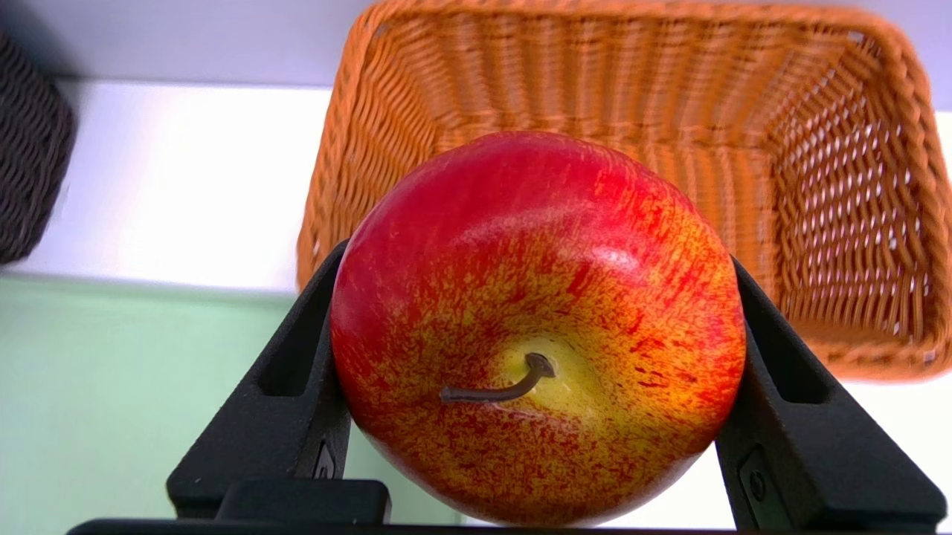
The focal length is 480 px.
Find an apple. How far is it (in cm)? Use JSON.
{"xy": [537, 314], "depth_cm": 7.2}
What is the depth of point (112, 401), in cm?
29.6
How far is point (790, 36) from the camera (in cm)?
25.3
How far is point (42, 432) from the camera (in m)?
0.292
